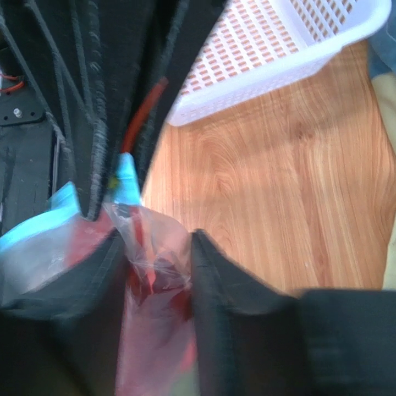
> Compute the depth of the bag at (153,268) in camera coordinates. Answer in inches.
4.8in
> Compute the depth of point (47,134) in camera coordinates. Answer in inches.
17.9in
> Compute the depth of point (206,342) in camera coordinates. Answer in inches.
4.1in
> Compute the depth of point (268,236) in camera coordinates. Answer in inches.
15.4in
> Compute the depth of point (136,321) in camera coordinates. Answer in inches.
4.9in
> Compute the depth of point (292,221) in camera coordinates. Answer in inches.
15.5in
